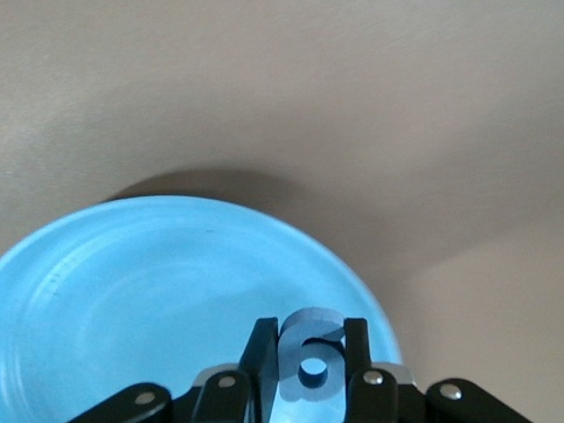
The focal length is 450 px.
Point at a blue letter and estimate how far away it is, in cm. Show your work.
Pixel: (312, 361)
Edges: (311, 307), (311, 400)
Apparent span = 400 - 307 = 93 px
Real span ≈ 3.0 cm
Distance = focal length · real span / apparent span = 450 · 3.0 / 93 = 14.5 cm
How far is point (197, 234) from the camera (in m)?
0.203
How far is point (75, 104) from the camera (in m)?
0.193
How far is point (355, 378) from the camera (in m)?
0.117
